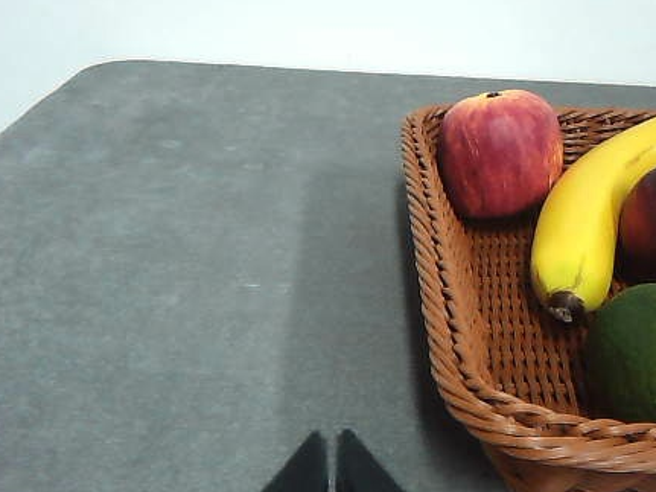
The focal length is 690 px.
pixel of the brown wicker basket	472,360
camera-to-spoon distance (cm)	not found
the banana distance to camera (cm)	36.6
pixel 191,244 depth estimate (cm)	40.8
